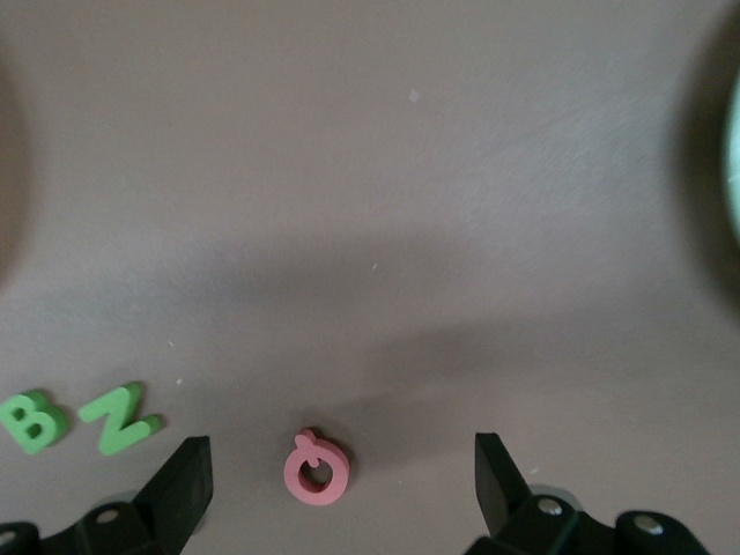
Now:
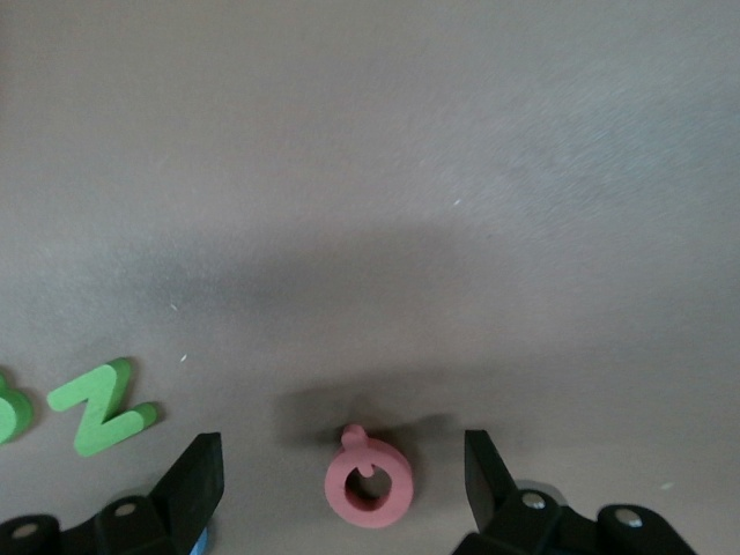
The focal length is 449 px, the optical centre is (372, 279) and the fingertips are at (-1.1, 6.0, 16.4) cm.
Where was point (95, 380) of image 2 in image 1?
[113, 399]
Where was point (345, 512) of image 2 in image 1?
[300, 494]
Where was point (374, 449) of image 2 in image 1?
[318, 446]
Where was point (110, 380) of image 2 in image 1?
[125, 399]
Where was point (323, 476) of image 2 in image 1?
[282, 467]
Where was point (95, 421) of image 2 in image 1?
[114, 429]
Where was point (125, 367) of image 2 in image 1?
[136, 388]
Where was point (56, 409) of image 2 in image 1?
[84, 420]
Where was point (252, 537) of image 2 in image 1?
[232, 514]
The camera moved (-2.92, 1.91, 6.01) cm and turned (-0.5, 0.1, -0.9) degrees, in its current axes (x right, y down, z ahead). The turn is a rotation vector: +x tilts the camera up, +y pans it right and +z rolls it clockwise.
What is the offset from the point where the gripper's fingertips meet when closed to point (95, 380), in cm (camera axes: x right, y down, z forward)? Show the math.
In image 1: (113, 399)
Lens distortion: small, but the point shifts too little to triangulate reliably
Depth ≈ 17.1 cm
Right of the camera ≈ -10.7 cm
Down from the camera ≈ 3.9 cm
From the fingertips = (right, down, depth) - fingertips = (-10.7, 3.9, 17.1) - (-1.1, 6.0, 16.4) = (-9.6, -2.1, 0.7) cm
If I closed now, would that point be between the fingertips? no
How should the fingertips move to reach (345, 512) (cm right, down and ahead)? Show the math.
In image 1: (300, 494)
Lens distortion: small
Without the rotation = (300, 494) rotated by (0.5, -0.1, 0.9) degrees = (296, 488)
Shift in x = 296 - 345 = -49 px
Pixels from centre = 296 - 372 = -76 px
Depth = (focal length × move right - pixels from centre × move ahead) / shift = (449 × (-2.92) - (-76) × 6.01) / (-49) = (-1311.08 - (-456.76)) / (-49) = -854.32 / (-49) = 17.4 cm
Right of the camera = (x - centre x) × depth / focal length = (345 - 372) × 17.4 / 449 = -1.0 cm
Down from the camera = (y - centre y) × depth / focal length = (512 - 279) × 17.4 / 449 = 9.0 cm
From the fingertips = (right, down, depth) - fingertips = (-1.0, 9.0, 17.4) - (-1.1, 6.0, 16.4) = (0.1, 3.0, 1.0) cm
If I closed now, would that point be between the fingertips? no
